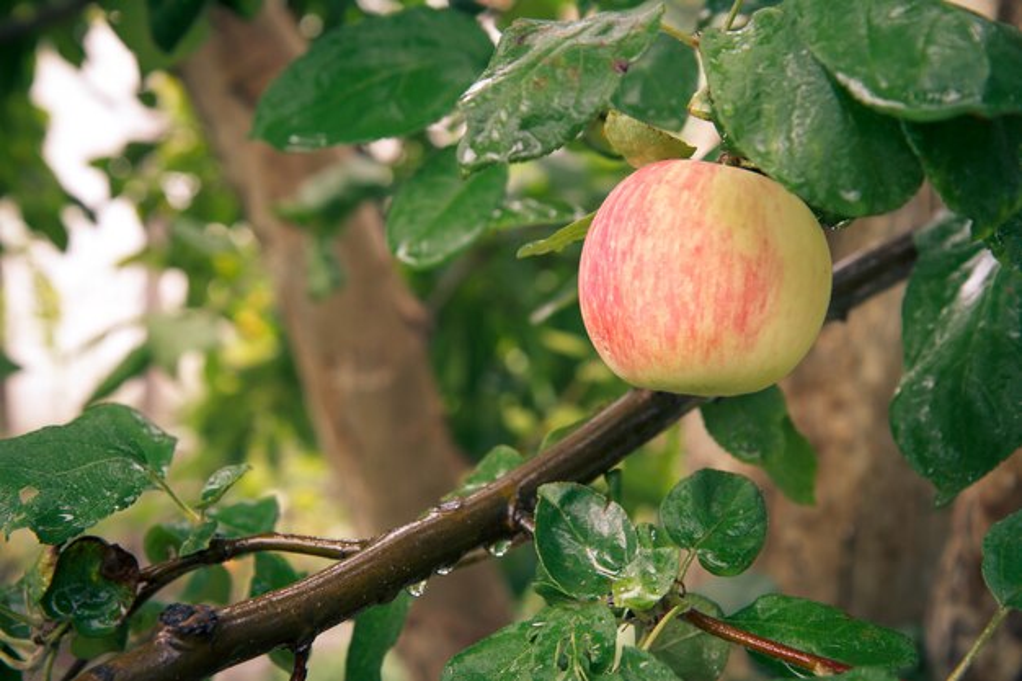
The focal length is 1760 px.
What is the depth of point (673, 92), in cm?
59.8
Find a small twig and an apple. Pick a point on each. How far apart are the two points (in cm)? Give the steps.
Small twig: pixel (764, 645), depth ≈ 45.7 cm
Apple: pixel (702, 278), depth ≈ 46.9 cm
Difference across the image ≈ 9.7 cm
Depth difference = 46.9 − 45.7 = 1.2 cm
Distance = √(difference across the image² + depth difference²) = √(9.7² + 1.2²) = 9.8 cm
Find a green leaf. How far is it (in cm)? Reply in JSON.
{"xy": [374, 80], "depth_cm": 61.2}
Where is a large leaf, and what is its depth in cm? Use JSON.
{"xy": [959, 361], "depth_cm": 55.6}
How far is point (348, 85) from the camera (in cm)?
61.3
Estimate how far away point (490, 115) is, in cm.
44.3
